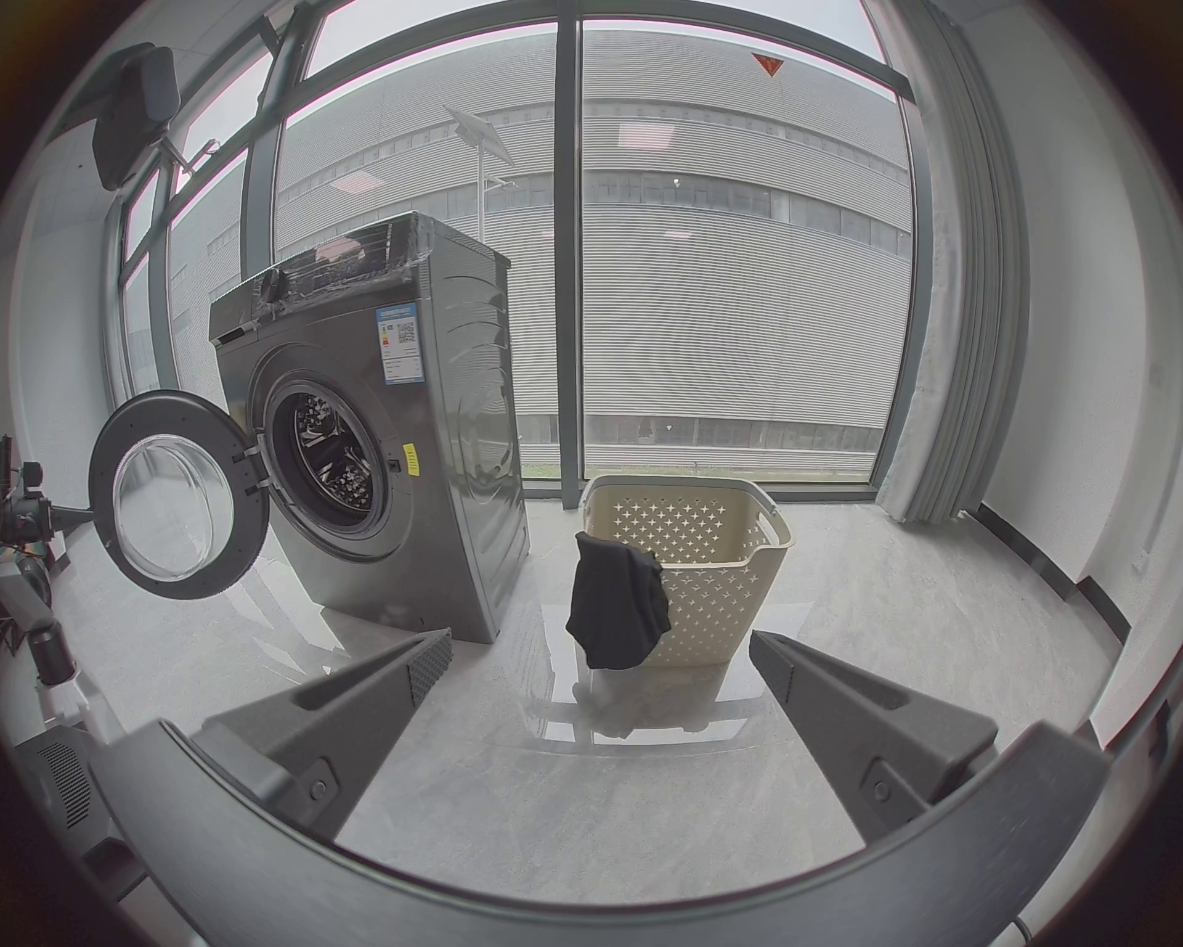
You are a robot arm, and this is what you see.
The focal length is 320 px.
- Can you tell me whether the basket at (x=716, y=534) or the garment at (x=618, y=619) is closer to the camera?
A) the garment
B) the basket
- A
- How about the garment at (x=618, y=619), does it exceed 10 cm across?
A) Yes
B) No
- A
